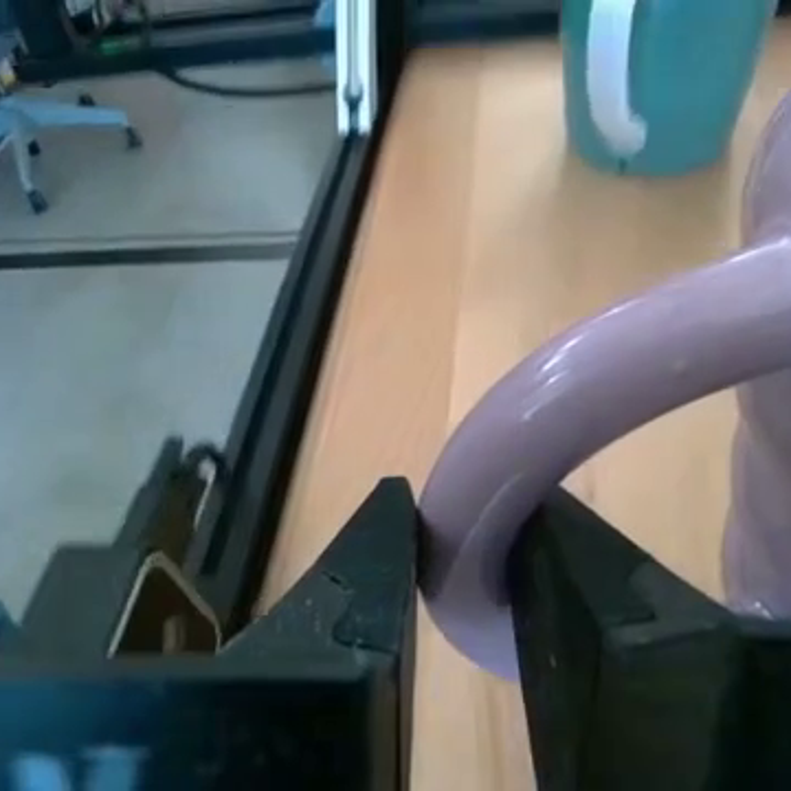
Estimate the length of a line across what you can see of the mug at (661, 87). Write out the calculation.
Actual size ~ 7.6 cm
Edge pixels: (565, 87), (748, 87)
Size in pixels = 748 - 565 = 183 px
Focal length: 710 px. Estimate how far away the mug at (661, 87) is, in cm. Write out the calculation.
Depth = focal length * actual size / size in pixels = 710 * 7.6 / 183 = 29.5 cm
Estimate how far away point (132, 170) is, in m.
2.123
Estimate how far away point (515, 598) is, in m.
0.086
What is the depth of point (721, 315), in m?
0.074
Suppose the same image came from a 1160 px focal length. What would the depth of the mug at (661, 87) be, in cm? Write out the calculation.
Depth = focal length * actual size / size in pixels = 1160 * 7.6 / 183 = 48.2 cm
